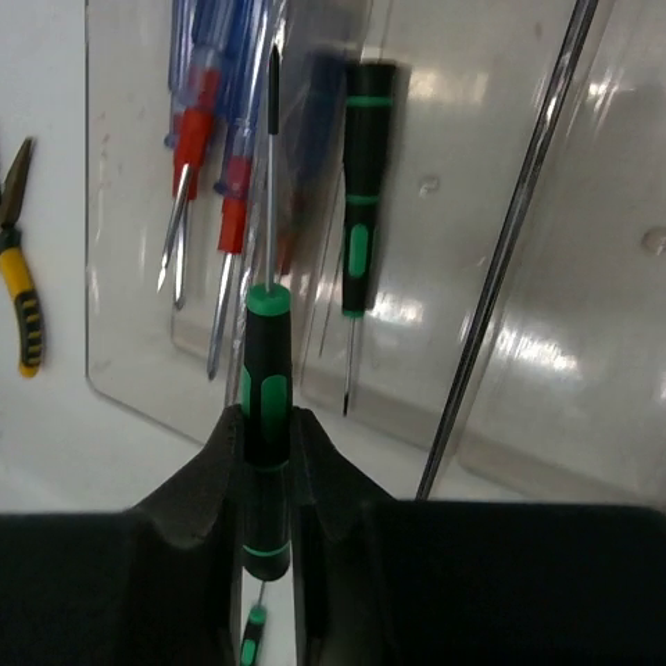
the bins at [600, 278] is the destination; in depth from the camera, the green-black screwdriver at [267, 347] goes farther
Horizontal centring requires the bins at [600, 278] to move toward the left.
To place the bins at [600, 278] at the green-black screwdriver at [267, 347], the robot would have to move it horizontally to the left in the image.
